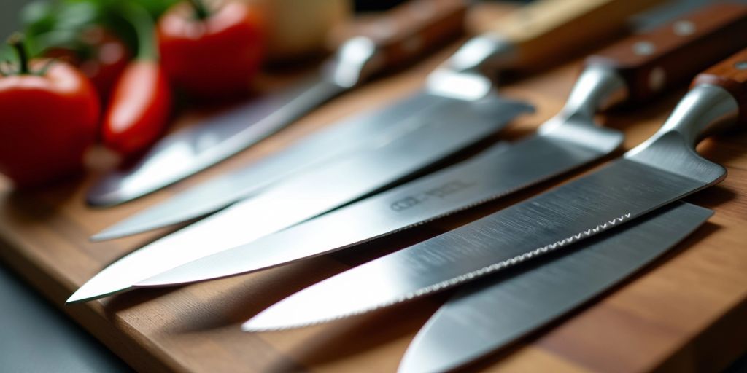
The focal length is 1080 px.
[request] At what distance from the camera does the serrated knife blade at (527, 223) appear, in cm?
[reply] 37.8cm
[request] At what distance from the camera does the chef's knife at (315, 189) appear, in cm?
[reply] 42.9cm
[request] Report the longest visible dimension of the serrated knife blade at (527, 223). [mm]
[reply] 186mm
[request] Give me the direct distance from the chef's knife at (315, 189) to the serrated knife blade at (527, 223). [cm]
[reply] 9.3cm
